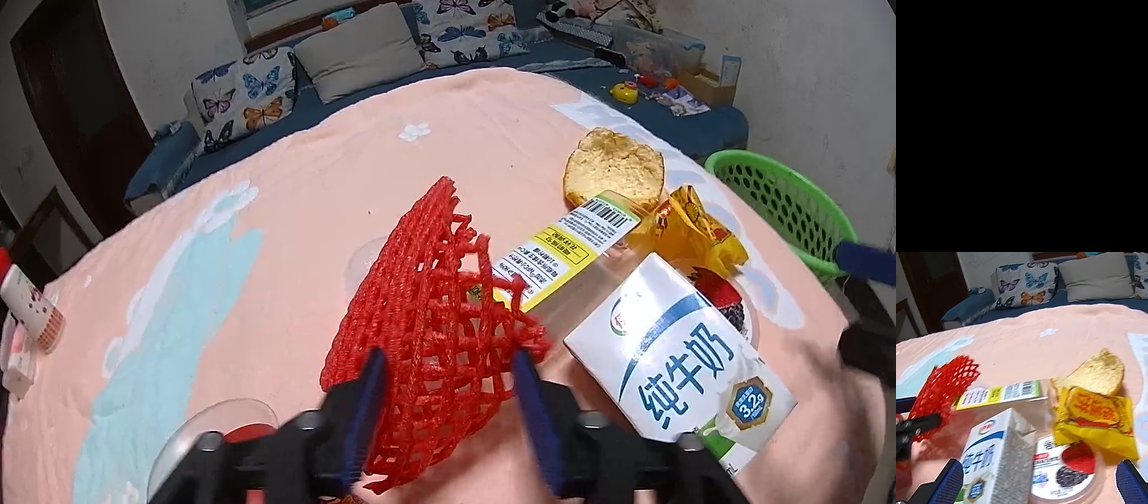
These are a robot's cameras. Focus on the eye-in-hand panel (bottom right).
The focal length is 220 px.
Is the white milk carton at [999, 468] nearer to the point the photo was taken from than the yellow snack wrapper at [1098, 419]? yes
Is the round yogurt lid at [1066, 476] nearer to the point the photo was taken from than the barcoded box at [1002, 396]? yes
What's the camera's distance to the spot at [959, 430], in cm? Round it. 26 cm
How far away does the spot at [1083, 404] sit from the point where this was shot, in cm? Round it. 20 cm
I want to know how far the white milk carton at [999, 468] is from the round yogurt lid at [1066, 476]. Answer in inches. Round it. 3 in
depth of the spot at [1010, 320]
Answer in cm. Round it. 61 cm
